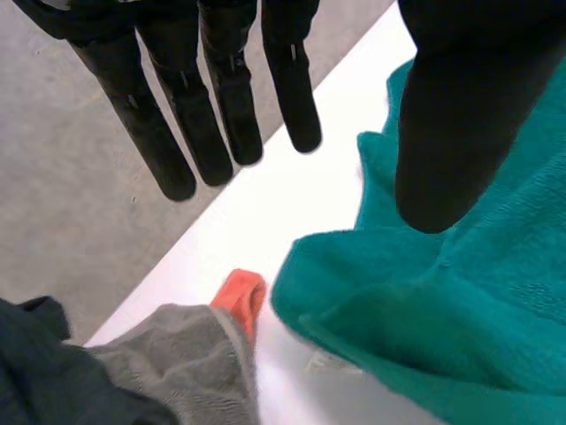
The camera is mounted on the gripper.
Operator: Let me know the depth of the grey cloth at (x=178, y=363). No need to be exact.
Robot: 0.28 metres, roughly.
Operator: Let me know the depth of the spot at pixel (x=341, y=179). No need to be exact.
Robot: 0.42 metres, roughly.
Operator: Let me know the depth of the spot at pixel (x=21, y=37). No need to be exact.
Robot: 0.49 metres, roughly.
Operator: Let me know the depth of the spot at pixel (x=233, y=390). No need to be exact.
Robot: 0.27 metres, roughly.
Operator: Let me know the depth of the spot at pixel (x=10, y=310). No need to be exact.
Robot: 0.26 metres, roughly.
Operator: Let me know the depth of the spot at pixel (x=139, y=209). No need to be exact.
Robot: 0.61 metres, roughly.
